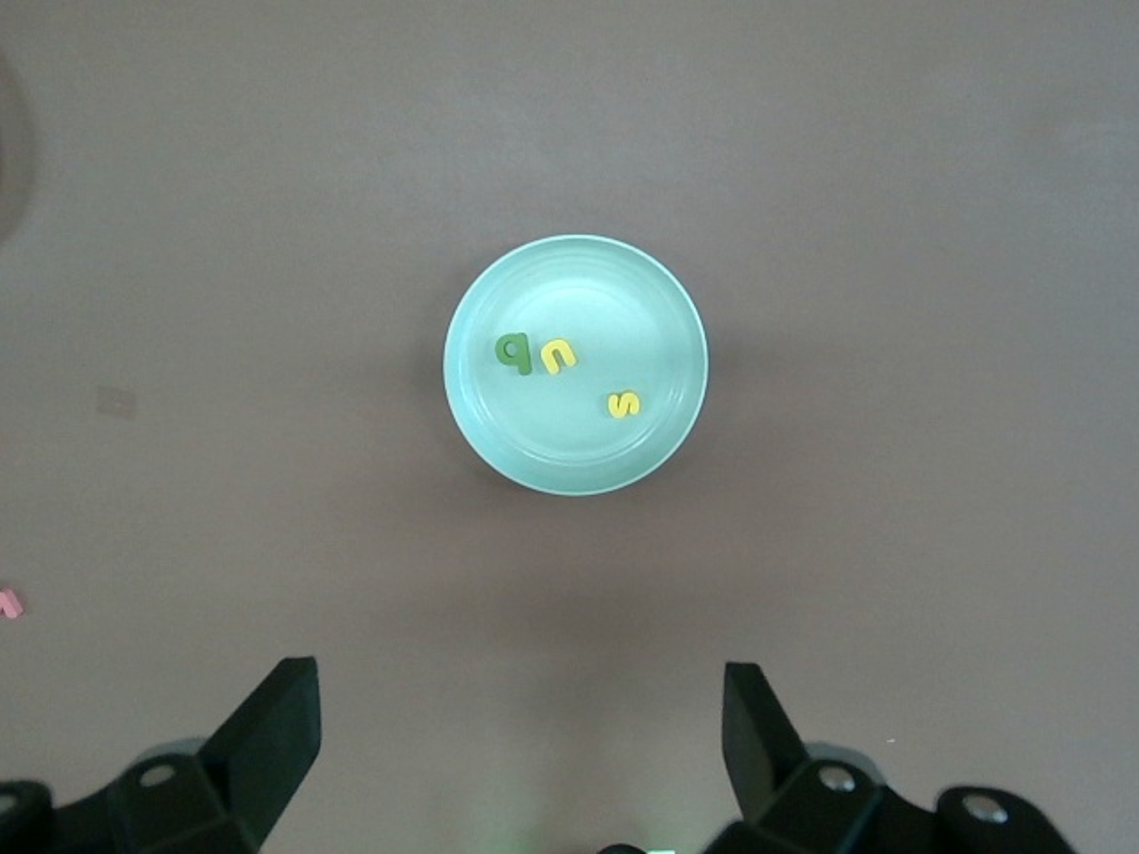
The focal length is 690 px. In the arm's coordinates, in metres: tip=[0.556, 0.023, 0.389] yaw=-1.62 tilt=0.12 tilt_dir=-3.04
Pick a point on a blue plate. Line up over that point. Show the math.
Blue plate: at (575, 356)
Where the gripper would land: (546, 392)
Gap right in the image ~ 0.024 m
Gap up in the image ~ 0.028 m
Image right, in the arm's axes = (cos(yaw), sin(yaw)) = (cos(-1.62), sin(-1.62)) = (-0.049, -0.999)
Image up, in the arm's axes = (-sin(yaw), cos(yaw)) = (0.999, -0.049)
Move = gap right * image right + gap up * image up = 0.024 * (-0.049, -0.999) + 0.028 * (0.999, -0.049) = (0.027, -0.025) m
New position = tip + move = (0.556, 0.023) + (0.027, -0.025) = (0.583, -0.002) m
Distance to move = sqrt(0.027**2 + (-0.025)**2) = 0.037 m
Lined up already (within 0.02 m)? 0.037 >= 0.02, so no
